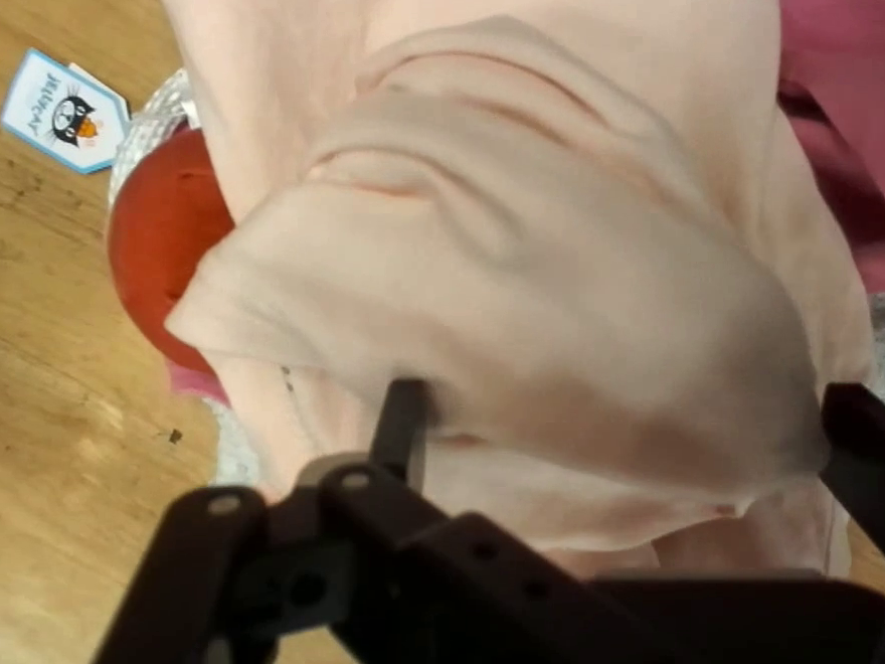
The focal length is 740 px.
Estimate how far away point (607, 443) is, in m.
0.149
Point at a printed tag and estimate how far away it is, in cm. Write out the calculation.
Location: (63, 112)
Edge pixels: (10, 86), (119, 143)
Apparent size = sqrt((119 - 10)^2 + (143 - 86)^2) = 123 px
Actual size: about 4.7 cm
Distance from the camera = focal length * actual size / apparent size = 740 * 4.7 / 123 = 28.3 cm
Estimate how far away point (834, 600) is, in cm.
9.2
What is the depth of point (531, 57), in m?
0.163
